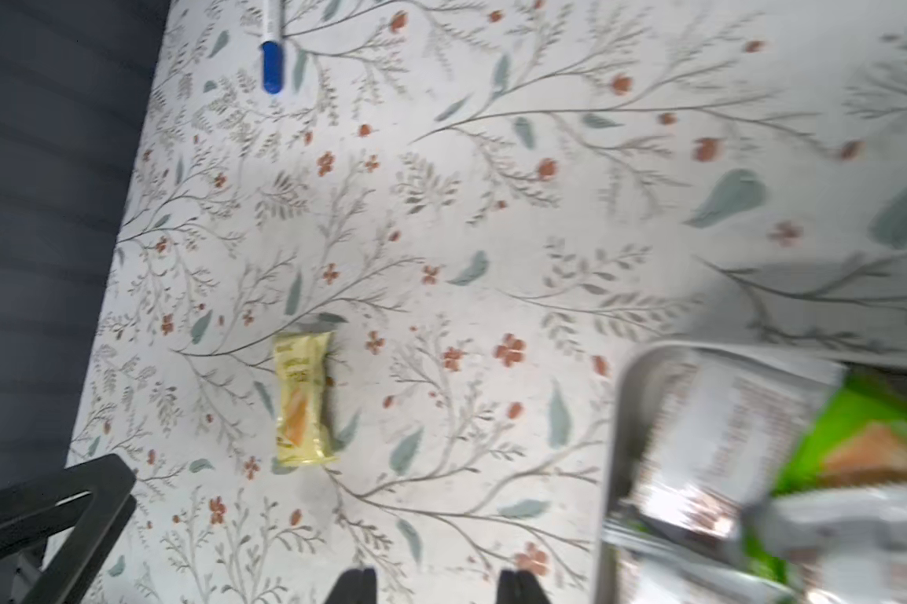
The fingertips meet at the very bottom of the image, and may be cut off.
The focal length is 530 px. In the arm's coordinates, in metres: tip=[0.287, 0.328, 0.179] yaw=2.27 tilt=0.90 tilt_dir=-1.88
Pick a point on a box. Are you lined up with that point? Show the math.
Box: pixel (618, 589)
Where the gripper would land if lowered straight down: (626, 522)
Gap right in the image: about -0.006 m
Gap up in the image: about -0.023 m
Image right, in the arm's axes = (cos(yaw), sin(yaw)) = (cos(2.27), sin(2.27)) = (-0.644, 0.765)
Image up, in the arm's axes = (-sin(yaw), cos(yaw)) = (-0.765, -0.644)
Move = gap right * image right + gap up * image up = -0.006 * (-0.644, 0.765) + (-0.023) * (-0.765, -0.644) = (0.021, 0.010) m
Target = tip + move = (0.287, 0.328) + (0.021, 0.010) = (0.308, 0.338) m
Length of the move = sqrt(0.021^2 + 0.010^2) = 0.023 m
Lined up (within 0.02 m)? 0.023 >= 0.02, so no
